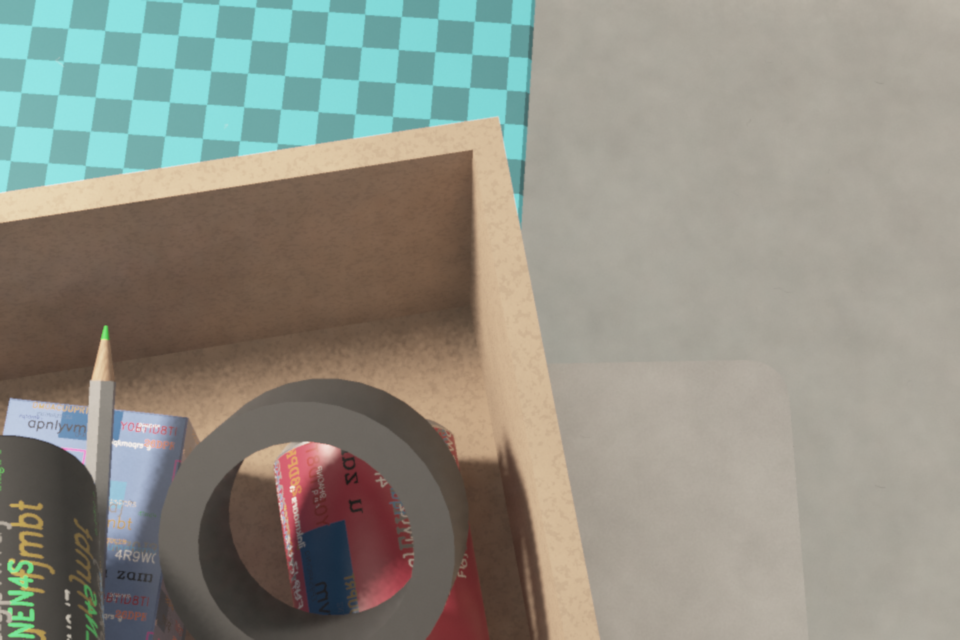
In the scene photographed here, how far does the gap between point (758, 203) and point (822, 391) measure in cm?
16.1

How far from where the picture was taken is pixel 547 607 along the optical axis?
2.226 ft

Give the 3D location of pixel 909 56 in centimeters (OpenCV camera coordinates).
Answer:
(35.0, -21.5, 156.4)

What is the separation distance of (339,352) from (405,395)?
0.04 m

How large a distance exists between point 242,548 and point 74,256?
0.16 meters

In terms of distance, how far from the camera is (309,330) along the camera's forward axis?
32.88 inches

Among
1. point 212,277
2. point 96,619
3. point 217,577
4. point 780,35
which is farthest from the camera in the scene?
point 780,35

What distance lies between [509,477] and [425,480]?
11.1 cm

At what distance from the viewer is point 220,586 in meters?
0.69

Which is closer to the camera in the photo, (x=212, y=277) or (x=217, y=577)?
(x=217, y=577)

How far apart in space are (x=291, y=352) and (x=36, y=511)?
212 mm

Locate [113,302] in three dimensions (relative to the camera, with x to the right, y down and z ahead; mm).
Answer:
(-146, -7, 763)

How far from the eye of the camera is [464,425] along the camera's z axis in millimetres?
823

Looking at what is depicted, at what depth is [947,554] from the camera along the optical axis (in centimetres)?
143.0

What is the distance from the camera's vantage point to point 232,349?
83.3cm

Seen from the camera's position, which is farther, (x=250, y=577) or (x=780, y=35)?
(x=780, y=35)

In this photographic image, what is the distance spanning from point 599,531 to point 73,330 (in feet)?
0.77

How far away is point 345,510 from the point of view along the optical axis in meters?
0.74

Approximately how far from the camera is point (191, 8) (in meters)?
0.89

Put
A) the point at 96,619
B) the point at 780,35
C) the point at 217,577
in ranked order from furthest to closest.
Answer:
the point at 780,35 → the point at 217,577 → the point at 96,619

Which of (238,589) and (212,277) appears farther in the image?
(212,277)

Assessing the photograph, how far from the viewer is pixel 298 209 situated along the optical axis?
2.319ft

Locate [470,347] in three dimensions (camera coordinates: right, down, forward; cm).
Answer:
(-0.4, 1.2, 83.5)
